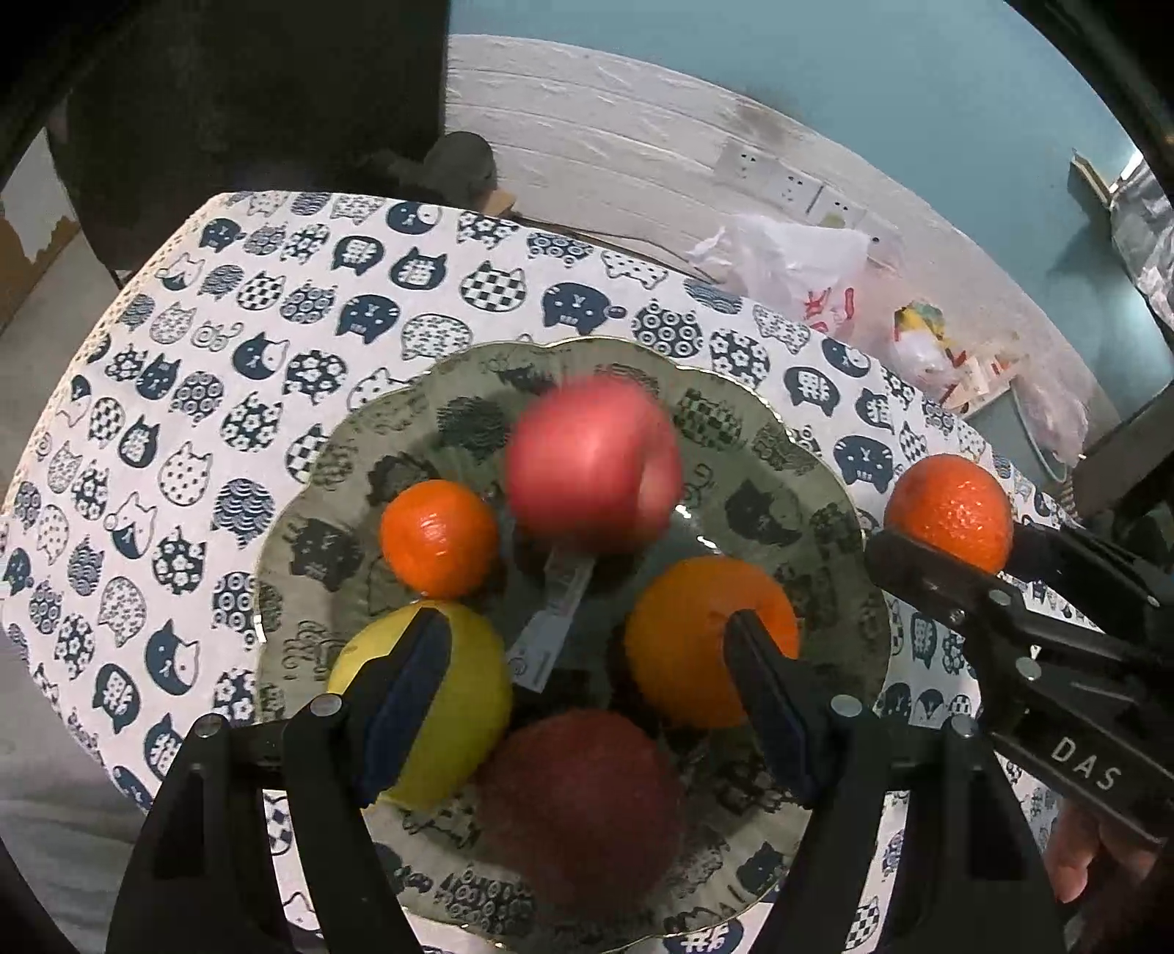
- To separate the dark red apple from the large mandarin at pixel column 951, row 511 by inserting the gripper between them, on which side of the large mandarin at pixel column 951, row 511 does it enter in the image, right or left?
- left
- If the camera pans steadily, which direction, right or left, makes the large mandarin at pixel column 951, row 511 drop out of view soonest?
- left
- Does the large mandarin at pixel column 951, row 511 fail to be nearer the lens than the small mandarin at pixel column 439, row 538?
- no
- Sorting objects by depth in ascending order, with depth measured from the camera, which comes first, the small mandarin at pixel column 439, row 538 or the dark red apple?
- the dark red apple
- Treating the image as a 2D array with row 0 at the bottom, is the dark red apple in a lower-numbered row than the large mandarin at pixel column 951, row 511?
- yes
